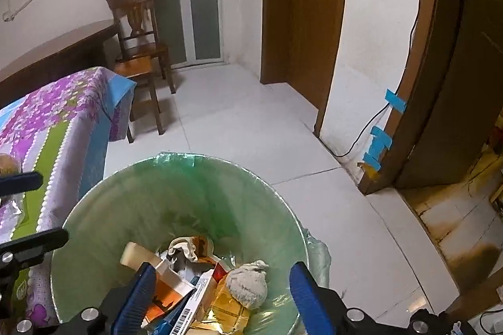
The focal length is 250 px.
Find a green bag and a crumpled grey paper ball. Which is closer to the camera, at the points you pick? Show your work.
Green bag: pixel (127, 202), depth ≈ 27.9 cm
Crumpled grey paper ball: pixel (249, 285), depth ≈ 24.3 cm
Comparison: 24.3 < 27.9
Answer: crumpled grey paper ball
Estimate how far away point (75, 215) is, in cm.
22.6
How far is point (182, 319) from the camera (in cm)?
25.4
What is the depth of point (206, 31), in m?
2.00
